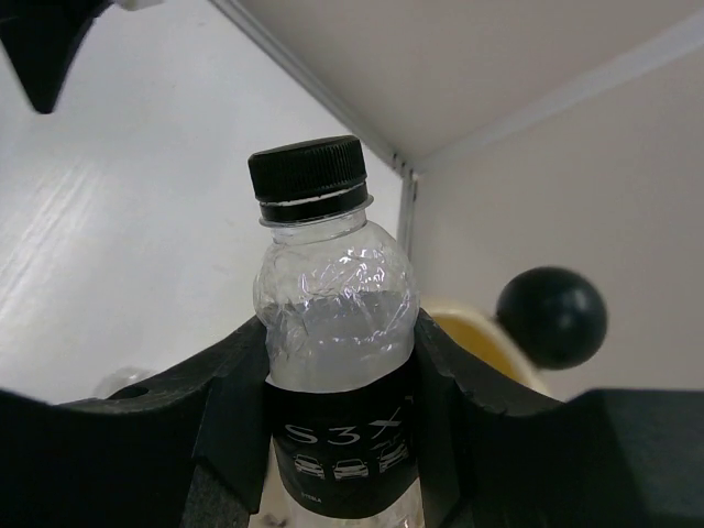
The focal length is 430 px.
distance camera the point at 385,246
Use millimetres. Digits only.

129

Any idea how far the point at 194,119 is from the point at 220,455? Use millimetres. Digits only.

546

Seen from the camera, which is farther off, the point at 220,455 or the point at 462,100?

point at 462,100

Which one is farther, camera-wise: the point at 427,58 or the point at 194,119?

point at 427,58

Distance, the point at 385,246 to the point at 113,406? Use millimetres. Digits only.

82

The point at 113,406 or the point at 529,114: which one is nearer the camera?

point at 113,406

